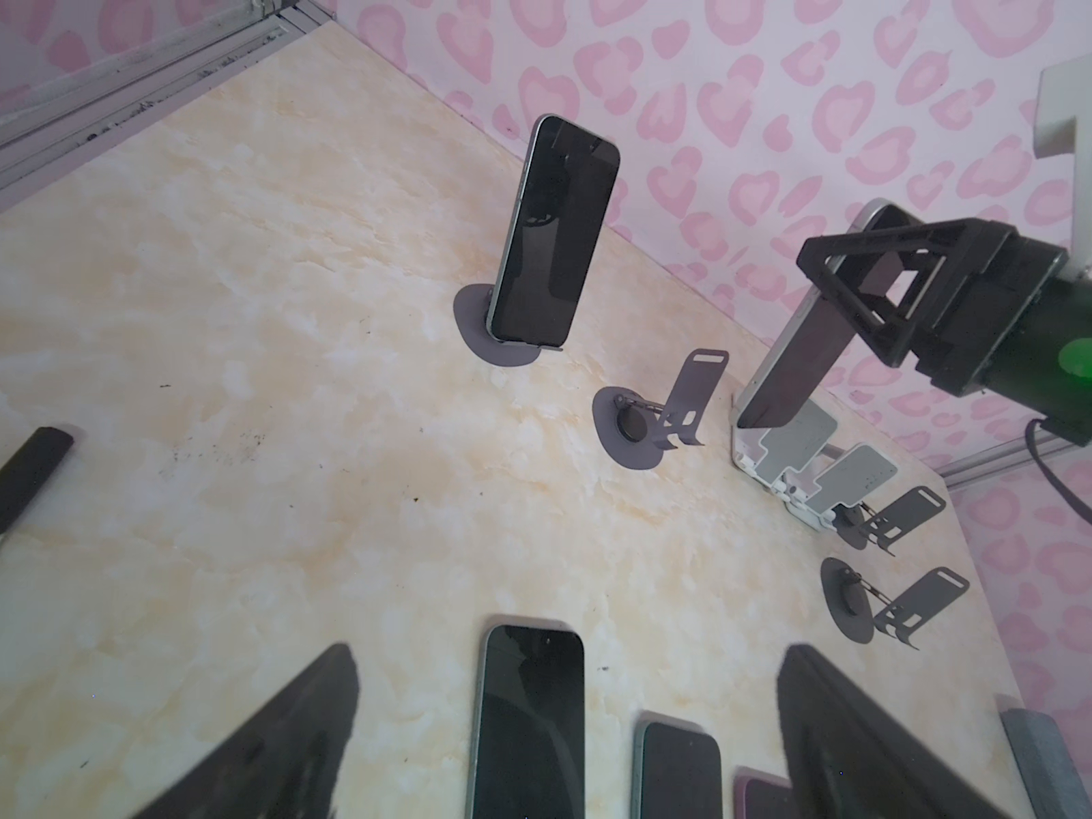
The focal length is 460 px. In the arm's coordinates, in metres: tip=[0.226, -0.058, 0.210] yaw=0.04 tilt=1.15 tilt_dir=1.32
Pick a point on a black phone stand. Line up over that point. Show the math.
Black phone stand: at (626, 416)
Spot straight below the gripper: (356, 712)
Error right in the image ≈ 0.187 m
Error up in the image ≈ 0.229 m
Image right, in the arm's axes = (cos(yaw), sin(yaw)) = (cos(0.04), sin(0.04)) = (0.999, 0.040)
Image up, in the arm's axes = (-sin(yaw), cos(yaw)) = (-0.040, 0.999)
Move = error right * image right + error up * image up = 0.187 * (0.999, 0.040) + 0.229 * (-0.040, 0.999) = (0.178, 0.236) m
New position = tip + move = (0.226, -0.058) + (0.178, 0.236) = (0.404, 0.178) m
Distance to move = sqrt(0.178^2 + 0.236^2) = 0.296 m
Lined up already (within 0.02 m)? 0.296 >= 0.02, so no
